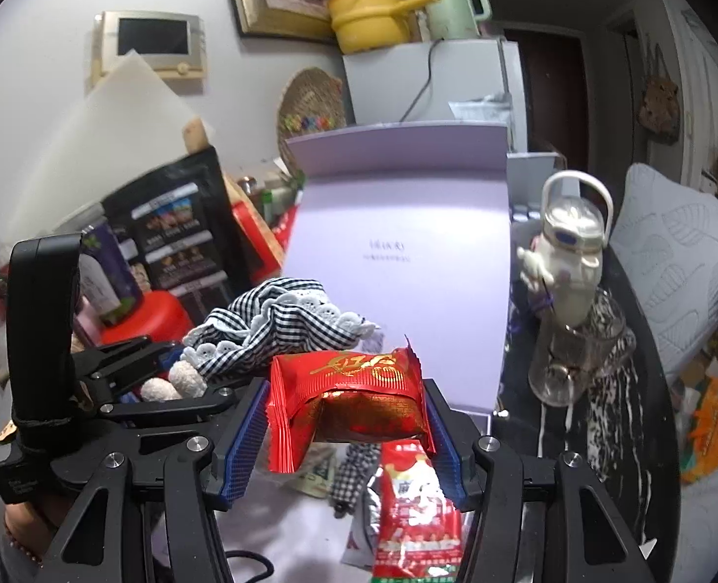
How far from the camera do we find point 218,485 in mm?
60

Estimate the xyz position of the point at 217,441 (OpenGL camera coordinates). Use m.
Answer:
(-0.042, -0.045, -0.076)

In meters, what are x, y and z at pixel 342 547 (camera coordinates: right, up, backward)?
(-0.010, -0.208, -0.180)

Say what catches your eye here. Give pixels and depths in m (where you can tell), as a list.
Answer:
- red sachet (414, 513): 0.154 m
- white kettle-shaped bottle (570, 283): 0.285 m
- box (398, 244): 0.274 m
- dark marbled table (610, 441)
- red foil snack packet (351, 395): 0.095 m

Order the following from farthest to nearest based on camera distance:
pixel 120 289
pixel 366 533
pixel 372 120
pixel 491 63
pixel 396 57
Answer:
pixel 372 120, pixel 396 57, pixel 491 63, pixel 120 289, pixel 366 533

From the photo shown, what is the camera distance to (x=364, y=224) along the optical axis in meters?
0.29

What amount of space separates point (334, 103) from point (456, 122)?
0.45m

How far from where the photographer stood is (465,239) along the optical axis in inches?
9.98

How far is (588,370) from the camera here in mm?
209

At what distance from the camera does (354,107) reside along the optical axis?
80.5 centimetres

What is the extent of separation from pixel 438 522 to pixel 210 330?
18.2 cm

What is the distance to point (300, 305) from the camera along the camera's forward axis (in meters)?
0.17

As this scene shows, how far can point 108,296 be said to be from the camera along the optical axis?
211 mm

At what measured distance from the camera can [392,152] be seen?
0.919 feet

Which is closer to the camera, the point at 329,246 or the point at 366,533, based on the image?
the point at 366,533

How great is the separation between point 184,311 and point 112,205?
0.16 m

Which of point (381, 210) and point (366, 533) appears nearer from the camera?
point (366, 533)

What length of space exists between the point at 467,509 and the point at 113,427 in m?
0.14
